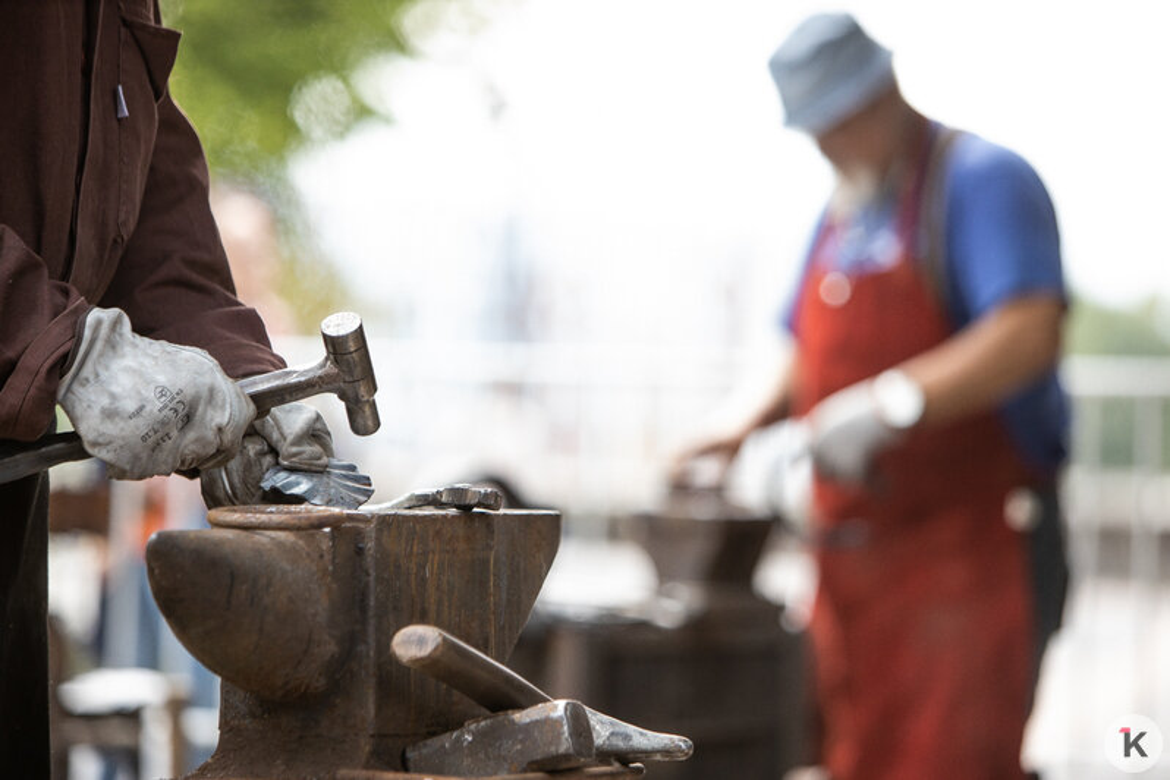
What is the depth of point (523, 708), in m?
5.870
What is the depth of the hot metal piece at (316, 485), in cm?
603.7
